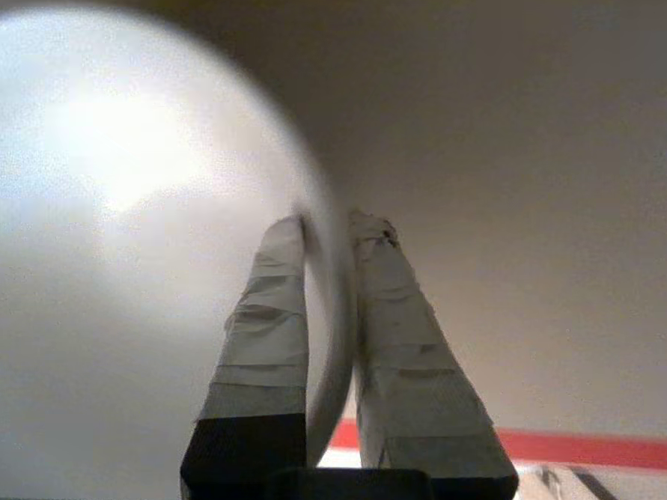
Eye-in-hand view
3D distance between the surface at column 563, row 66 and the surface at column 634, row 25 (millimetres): 23
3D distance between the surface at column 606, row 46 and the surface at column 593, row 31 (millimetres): 6
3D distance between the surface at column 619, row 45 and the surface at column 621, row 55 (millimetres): 3
